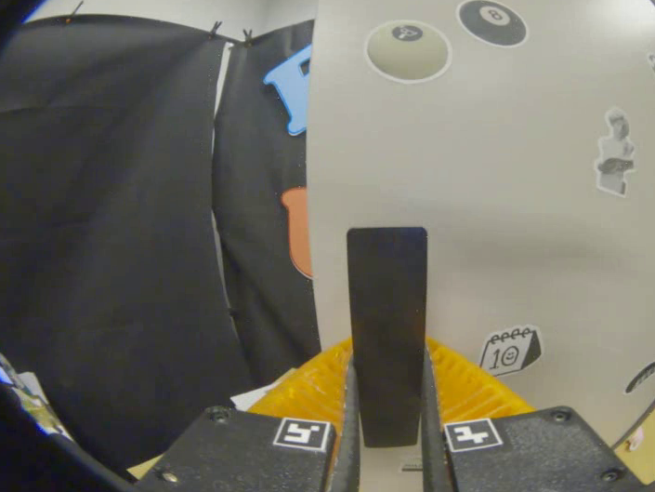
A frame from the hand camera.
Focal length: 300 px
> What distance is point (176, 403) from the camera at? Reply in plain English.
Roughly 92.2 cm from the viewpoint.
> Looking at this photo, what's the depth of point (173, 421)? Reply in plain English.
89.2 cm from the camera.
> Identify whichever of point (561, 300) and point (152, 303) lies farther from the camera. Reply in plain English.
Point (152, 303) is the more distant one.
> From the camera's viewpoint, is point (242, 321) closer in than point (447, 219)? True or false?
False
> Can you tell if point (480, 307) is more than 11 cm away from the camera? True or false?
True
